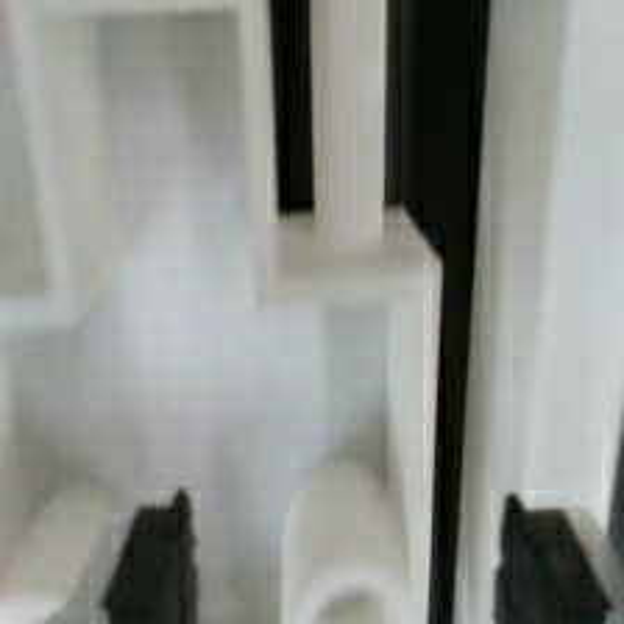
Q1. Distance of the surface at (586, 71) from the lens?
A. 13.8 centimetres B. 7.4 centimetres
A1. B

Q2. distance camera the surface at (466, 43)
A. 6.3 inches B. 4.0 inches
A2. B

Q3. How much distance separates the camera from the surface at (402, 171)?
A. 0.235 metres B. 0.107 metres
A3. B

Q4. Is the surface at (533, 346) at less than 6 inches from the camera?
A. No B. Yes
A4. B

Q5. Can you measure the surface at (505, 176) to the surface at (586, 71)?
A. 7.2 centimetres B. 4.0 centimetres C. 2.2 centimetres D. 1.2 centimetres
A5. C

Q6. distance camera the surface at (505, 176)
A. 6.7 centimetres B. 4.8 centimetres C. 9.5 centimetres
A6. C

